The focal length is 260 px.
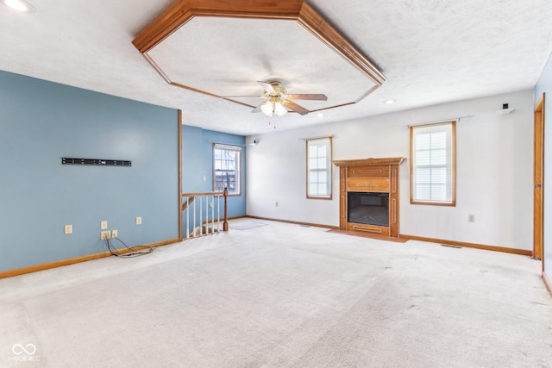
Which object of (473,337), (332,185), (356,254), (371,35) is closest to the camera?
(473,337)

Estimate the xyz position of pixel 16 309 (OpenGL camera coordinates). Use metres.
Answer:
(-2.32, -1.13, -2.30)

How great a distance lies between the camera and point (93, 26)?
222 cm

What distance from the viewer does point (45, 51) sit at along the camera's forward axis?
2656mm

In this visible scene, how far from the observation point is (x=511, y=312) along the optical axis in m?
2.23

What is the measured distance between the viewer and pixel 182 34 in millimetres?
2217

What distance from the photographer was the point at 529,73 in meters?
3.27

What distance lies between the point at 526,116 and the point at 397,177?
6.72 feet

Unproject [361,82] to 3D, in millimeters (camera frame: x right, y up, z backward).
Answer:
(1124, 1333, -3375)

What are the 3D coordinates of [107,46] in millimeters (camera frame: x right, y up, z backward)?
(-1679, 1374, -2566)

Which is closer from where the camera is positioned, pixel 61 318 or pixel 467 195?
pixel 61 318

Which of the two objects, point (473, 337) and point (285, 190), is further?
point (285, 190)

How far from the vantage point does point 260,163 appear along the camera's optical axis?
24.7ft

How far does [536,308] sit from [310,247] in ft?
8.94

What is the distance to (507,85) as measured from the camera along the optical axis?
12.2 ft

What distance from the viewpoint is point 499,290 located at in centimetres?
267

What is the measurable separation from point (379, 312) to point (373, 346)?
505mm

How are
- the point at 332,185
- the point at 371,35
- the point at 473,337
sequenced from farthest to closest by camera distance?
1. the point at 332,185
2. the point at 371,35
3. the point at 473,337

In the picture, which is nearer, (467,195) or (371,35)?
(371,35)

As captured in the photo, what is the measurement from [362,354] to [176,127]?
4565 mm

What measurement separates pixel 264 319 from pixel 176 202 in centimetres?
339

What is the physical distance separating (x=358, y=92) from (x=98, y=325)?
4032 millimetres

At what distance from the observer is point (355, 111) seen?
5070 millimetres
